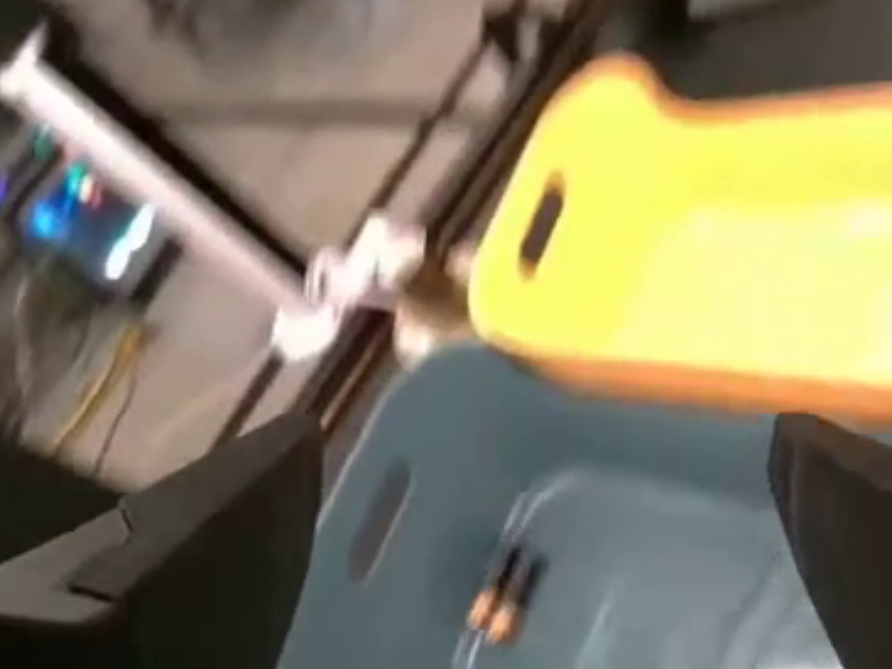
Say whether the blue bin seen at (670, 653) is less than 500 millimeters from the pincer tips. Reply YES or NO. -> YES
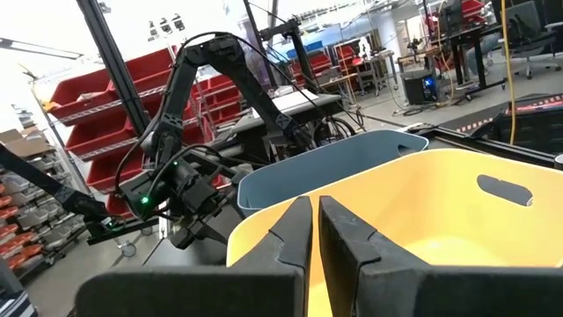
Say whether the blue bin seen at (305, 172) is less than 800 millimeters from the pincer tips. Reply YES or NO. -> YES
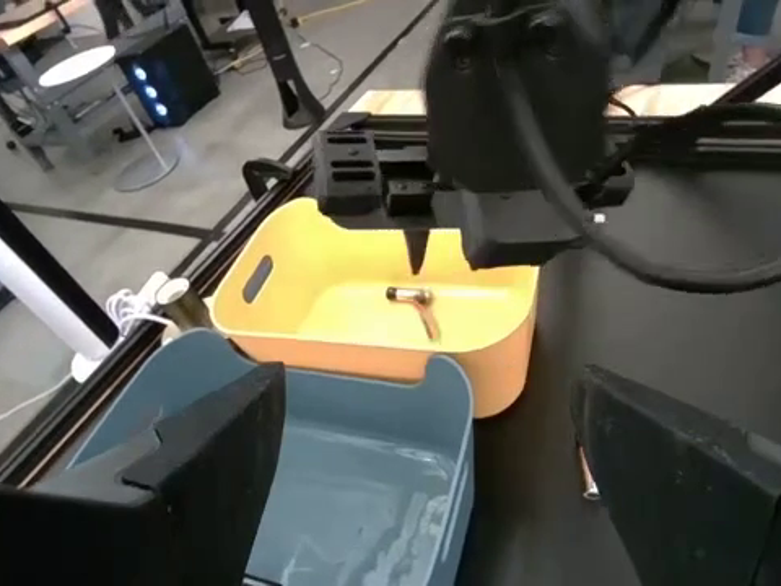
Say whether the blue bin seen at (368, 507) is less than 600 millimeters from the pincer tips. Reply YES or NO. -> YES
